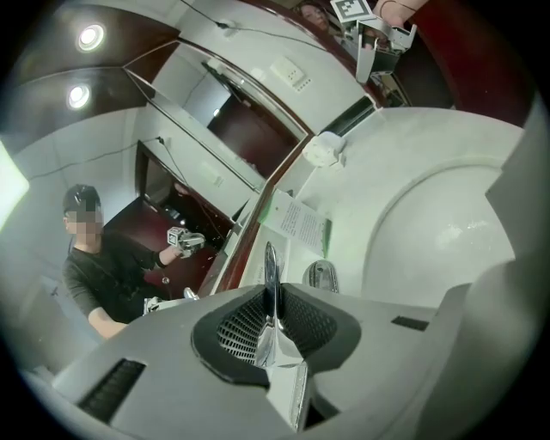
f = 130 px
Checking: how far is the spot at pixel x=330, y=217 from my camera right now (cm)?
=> It's about 29.4 cm away.
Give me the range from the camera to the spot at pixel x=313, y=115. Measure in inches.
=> Roughly 20.7 in from the viewpoint.
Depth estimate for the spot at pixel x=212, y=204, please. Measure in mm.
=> I'd say 1010 mm.
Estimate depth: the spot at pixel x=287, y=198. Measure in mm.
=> That's 265 mm.
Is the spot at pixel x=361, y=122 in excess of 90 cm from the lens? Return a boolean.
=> false
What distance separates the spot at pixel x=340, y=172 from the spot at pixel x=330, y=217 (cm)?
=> Roughly 19.6 cm.
